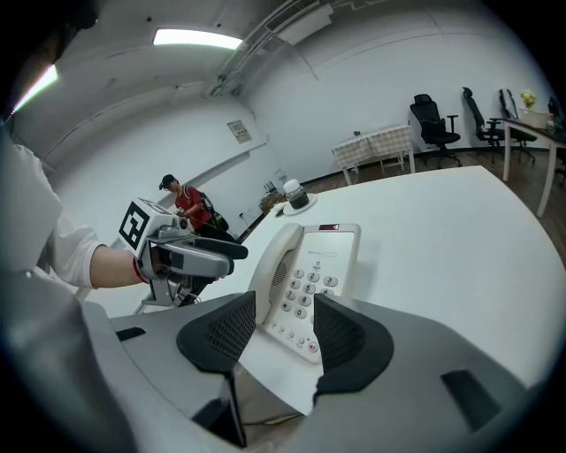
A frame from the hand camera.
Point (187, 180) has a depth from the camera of 186.7 cm.
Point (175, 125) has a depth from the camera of 163.3 cm.
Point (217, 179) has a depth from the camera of 231.7 cm.
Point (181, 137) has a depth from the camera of 174.8 cm.
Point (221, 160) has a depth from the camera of 230.1 cm.
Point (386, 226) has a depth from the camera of 24.9 cm.
